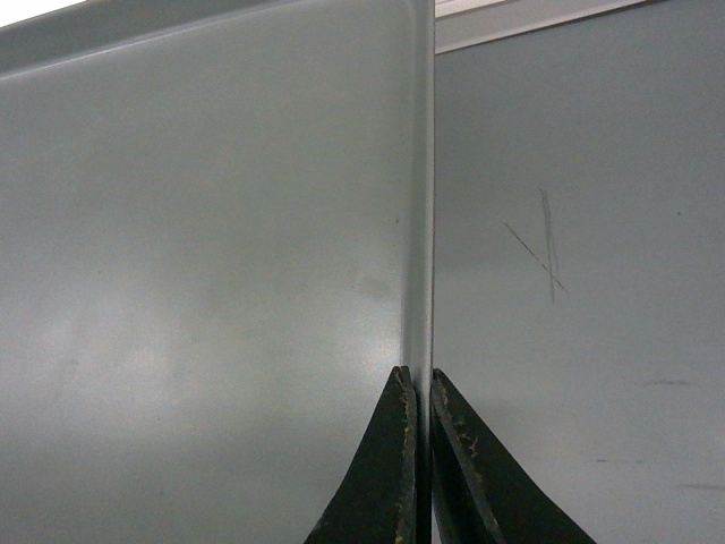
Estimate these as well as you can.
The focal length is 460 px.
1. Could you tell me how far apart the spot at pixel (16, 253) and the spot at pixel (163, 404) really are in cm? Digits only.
9.3
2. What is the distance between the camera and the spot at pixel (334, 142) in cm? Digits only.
14.3
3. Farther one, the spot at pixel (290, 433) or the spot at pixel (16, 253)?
spot at pixel (16, 253)
